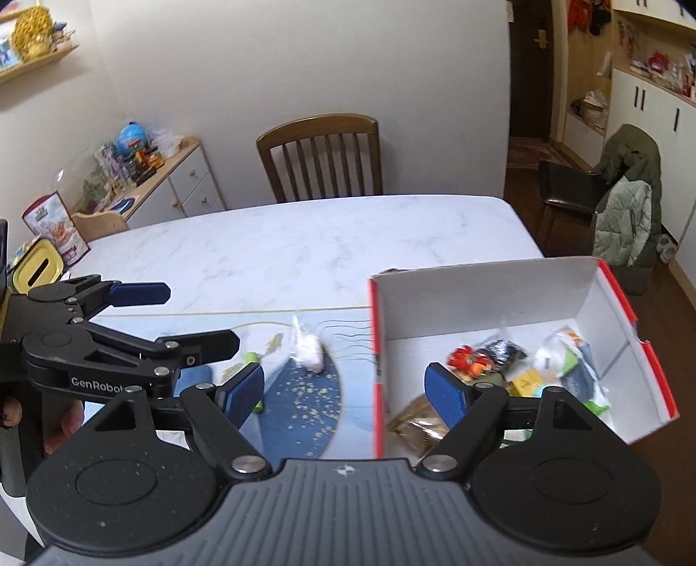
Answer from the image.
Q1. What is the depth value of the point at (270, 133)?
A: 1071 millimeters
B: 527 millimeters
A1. A

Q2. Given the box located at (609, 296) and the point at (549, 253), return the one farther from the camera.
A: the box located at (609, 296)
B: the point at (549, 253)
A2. B

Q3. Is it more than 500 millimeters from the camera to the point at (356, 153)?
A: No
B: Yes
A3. B

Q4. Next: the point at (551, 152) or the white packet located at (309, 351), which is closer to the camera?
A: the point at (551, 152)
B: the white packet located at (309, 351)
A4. B

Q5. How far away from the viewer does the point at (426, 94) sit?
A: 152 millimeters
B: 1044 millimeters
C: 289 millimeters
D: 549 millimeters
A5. B

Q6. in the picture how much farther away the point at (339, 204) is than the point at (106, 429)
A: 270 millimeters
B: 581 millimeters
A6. B

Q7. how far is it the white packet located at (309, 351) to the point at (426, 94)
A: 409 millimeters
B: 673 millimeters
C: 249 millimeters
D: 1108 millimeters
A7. D

